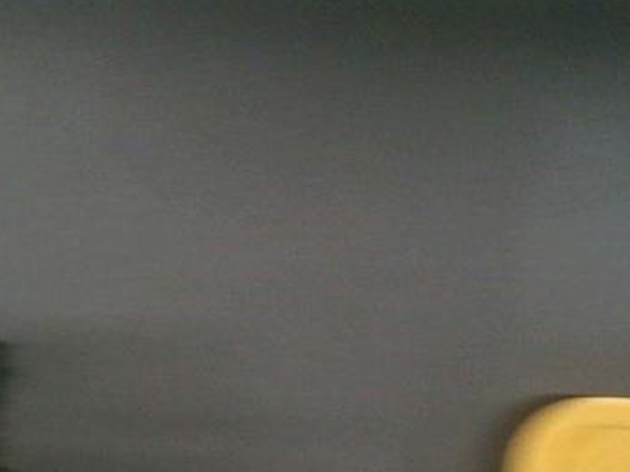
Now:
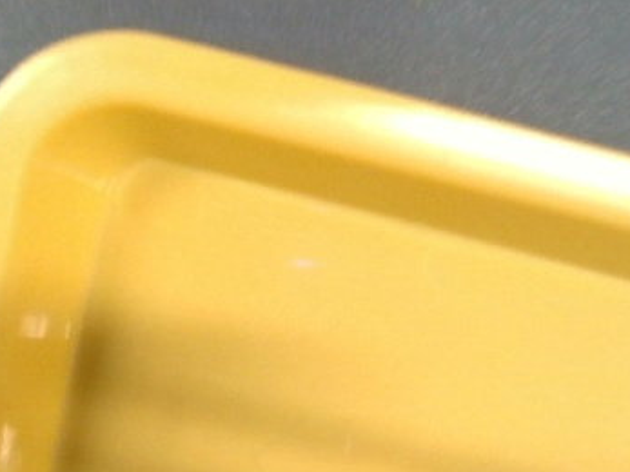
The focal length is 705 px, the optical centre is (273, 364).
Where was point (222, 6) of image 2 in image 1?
[590, 353]
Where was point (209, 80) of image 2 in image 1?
[615, 409]
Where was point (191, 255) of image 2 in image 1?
[585, 466]
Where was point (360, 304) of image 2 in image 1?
out of view
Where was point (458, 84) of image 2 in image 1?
out of view
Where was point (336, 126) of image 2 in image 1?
out of view
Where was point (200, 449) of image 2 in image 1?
out of view
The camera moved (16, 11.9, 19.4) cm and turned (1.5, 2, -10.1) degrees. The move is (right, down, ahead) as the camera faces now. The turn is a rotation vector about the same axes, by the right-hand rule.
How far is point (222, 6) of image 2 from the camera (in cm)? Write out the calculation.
Match in image 1: (590, 353)
Lens distortion: small
Corrected for the turn = (590, 353) rotated by (-1.5, -2, 10.1) degrees = (557, 424)
Disparity in y = 424 - 6 = 418 px
Pixels from centre = 424 - 364 = 60 px
Depth = (focal length × move down - pixels from centre × move ahead) / disparity = (705 × 11.9 - 60 × 19.4) / 418 = (8389.5 - 1164) / 418 = 7225.5 / 418 = 17.3 cm
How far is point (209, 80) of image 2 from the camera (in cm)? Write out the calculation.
Match in image 1: (615, 409)
Lens distortion: small
Corrected for the turn = (615, 409) rotated by (-1.5, -2, 10.1) degrees = (572, 483)
Disparity in y = 483 - 80 = 403 px
Pixels from centre = 483 - 364 = 119 px
Depth = (focal length × move down - pixels from centre × move ahead) / disparity = (705 × 11.9 - 119 × 19.4) / 403 = (8389.5 - 2308.6) / 403 = 6080.9 / 403 = 15.1 cm
